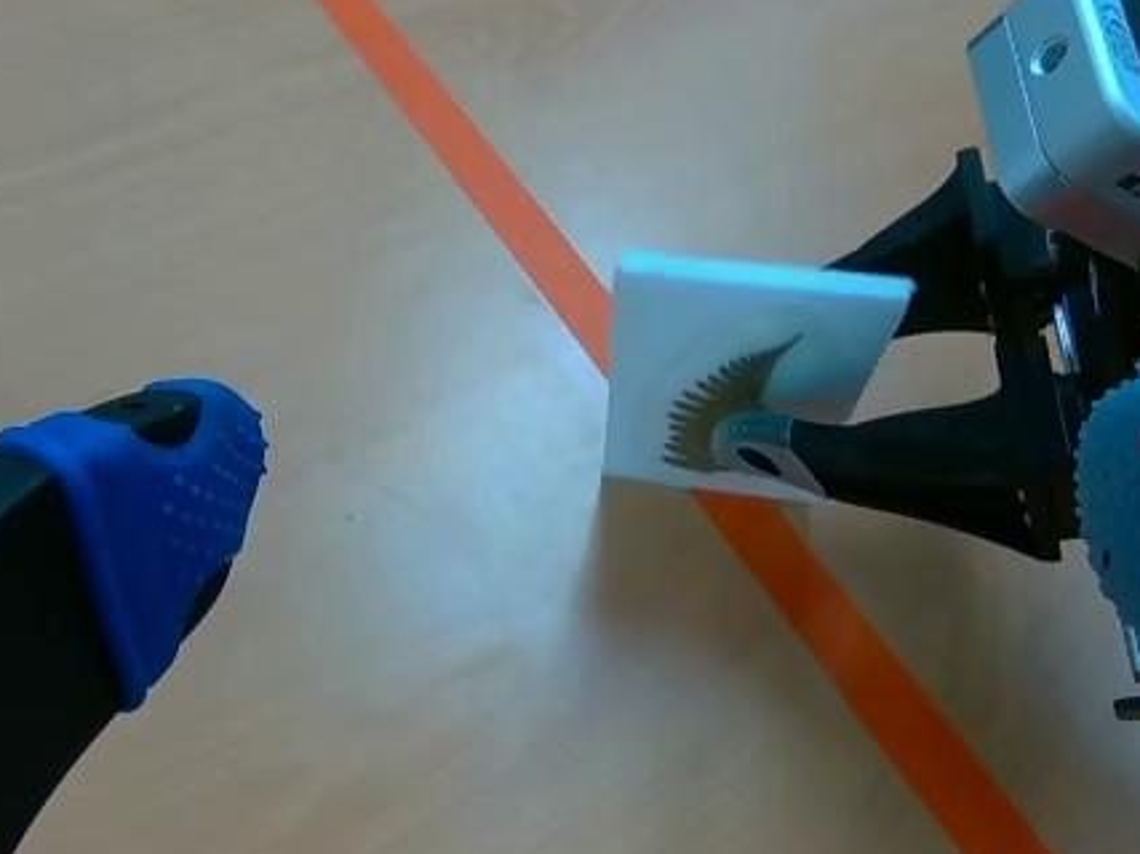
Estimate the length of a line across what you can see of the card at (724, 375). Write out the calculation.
True size ≈ 6.1 cm
Opposite edges: (611, 365), (861, 389)
Size in the image = √((861 - 611)² + (389 - 365)²) = 251 px
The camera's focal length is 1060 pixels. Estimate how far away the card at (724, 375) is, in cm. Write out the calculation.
Distance from the camera = focal length × true size / size in the image = 1060 × 6.1 / 251 = 25.8 cm
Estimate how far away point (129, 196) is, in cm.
34.7
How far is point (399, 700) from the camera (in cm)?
26.9
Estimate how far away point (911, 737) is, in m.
0.27
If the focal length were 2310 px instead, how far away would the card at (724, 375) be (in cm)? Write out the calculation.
Distance from the camera = focal length × true size / size in the image = 2310 × 6.1 / 251 = 56.1 cm
